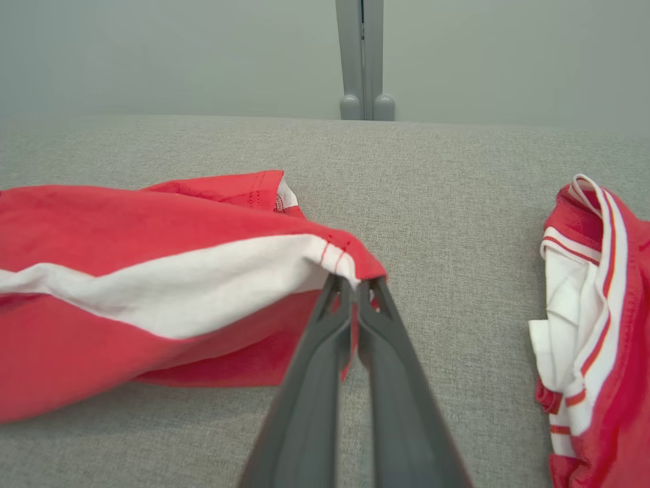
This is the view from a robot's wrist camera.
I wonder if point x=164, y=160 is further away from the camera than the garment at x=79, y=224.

Yes

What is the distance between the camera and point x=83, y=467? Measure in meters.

About 0.166 meters

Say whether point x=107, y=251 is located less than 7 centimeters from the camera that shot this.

No

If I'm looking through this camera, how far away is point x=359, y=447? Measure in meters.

About 0.155 meters

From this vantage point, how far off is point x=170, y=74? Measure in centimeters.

About 65.9 centimeters

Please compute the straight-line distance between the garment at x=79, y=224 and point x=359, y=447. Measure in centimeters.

About 17.5 centimeters

